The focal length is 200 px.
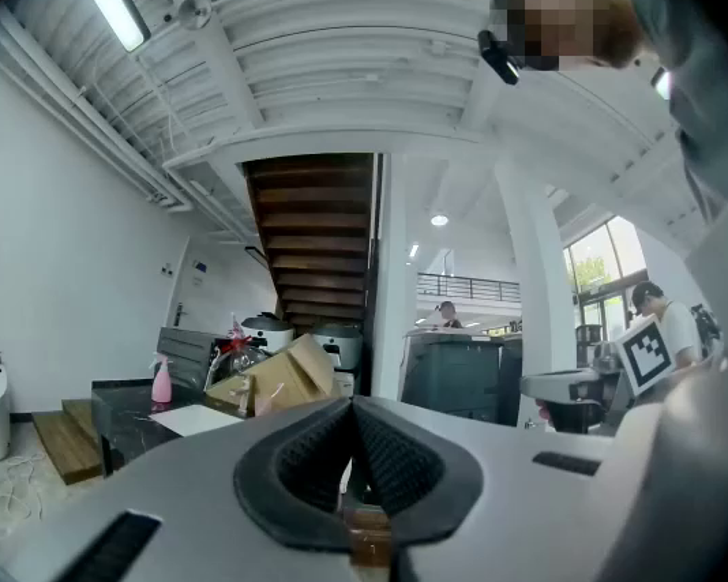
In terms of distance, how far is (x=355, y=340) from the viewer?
6.244 ft

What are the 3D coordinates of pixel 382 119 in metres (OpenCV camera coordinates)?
(0.148, -1.229, 1.231)

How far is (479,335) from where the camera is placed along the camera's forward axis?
3.454ft

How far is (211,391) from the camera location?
0.815m

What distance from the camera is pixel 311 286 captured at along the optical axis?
2.638 meters

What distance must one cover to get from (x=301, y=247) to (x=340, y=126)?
4.318 feet

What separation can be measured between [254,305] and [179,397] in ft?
12.185

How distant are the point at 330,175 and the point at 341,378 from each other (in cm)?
173.5

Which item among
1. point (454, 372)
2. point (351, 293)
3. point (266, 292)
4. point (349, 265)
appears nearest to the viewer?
point (454, 372)

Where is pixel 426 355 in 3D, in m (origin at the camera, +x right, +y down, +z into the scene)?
(0.362, 0.368, 1.135)

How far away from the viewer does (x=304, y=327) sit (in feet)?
9.981

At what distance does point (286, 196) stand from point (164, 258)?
5.980ft

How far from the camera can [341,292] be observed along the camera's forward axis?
2.792 meters

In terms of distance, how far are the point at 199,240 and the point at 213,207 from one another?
82.1cm

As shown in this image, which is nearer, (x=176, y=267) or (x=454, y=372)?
(x=454, y=372)

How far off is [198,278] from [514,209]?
149.69 inches

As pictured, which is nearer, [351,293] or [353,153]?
[353,153]

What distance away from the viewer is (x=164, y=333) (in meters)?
1.015

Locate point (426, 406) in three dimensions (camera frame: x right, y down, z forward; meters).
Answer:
(0.355, 0.646, 1.034)

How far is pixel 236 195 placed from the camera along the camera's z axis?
6.237 feet

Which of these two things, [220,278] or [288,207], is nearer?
[288,207]

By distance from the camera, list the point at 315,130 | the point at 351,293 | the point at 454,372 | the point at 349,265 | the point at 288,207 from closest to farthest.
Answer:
the point at 454,372
the point at 315,130
the point at 288,207
the point at 349,265
the point at 351,293

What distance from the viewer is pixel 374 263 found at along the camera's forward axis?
256.7 centimetres
